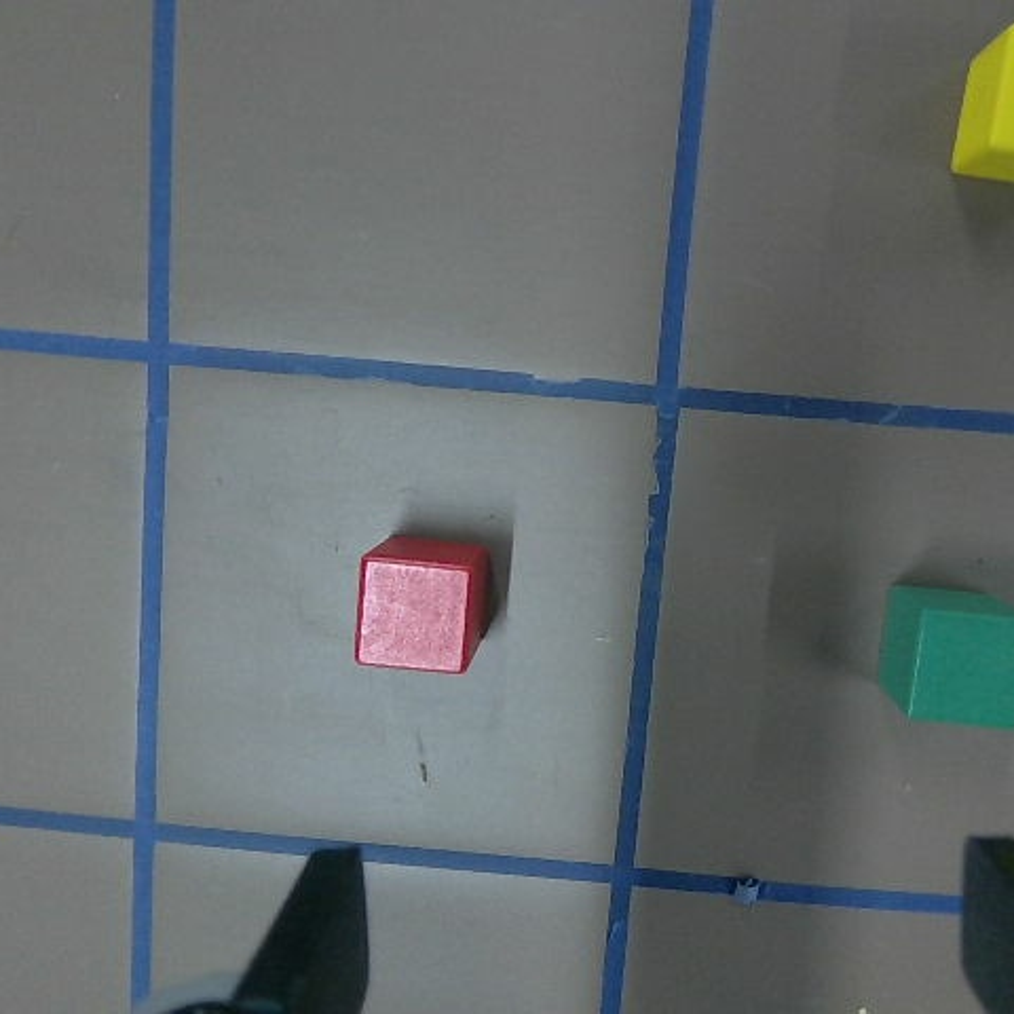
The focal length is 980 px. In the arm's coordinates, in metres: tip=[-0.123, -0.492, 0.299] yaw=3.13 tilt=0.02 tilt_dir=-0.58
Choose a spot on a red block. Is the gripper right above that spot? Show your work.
Red block: at (421, 586)
Where the gripper would land: (624, 567)
Error right in the picture: about -0.087 m
Error up in the picture: about 0.002 m
Picture right, in the arm's axes = (cos(yaw), sin(yaw)) = (cos(3.13), sin(3.13)) = (-1.000, 0.012)
Picture up, in the arm's axes = (-sin(yaw), cos(yaw)) = (-0.012, -1.000)
Move = error right * picture right + error up * picture up = -0.087 * (-1.000, 0.012) + 0.002 * (-0.012, -1.000) = (0.087, -0.003) m
Goal = tip + move = (-0.123, -0.492) + (0.087, -0.003) = (-0.036, -0.495) m
Distance to move = sqrt(0.087^2 + (-0.003)^2) = 0.087 m
Lined up (within 0.02 m)? 0.087 >= 0.02, so no
